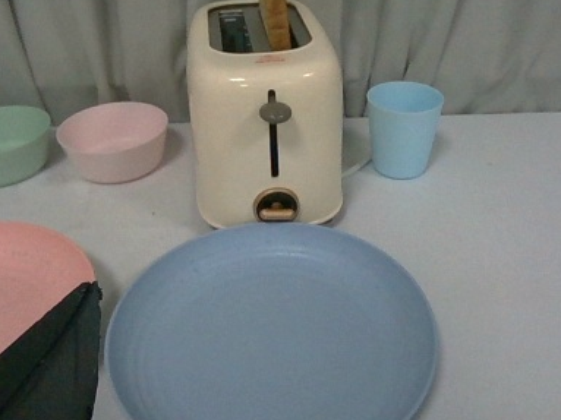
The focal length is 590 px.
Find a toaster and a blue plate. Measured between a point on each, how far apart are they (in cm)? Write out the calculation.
Toaster: at (265, 107), depth: about 44.1 cm
Blue plate: at (273, 346), depth: about 41.5 cm
Difference in the image plane: about 17.2 cm
Depth difference = 44.1 - 41.5 = 2.6 cm
Straight-line distance = sqrt(difference in the image plane^2 + depth difference^2) = sqrt(17.2^2 + 2.6^2) = 17.4 cm
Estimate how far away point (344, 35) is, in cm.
65.5
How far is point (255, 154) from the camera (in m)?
0.473
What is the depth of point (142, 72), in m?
0.669
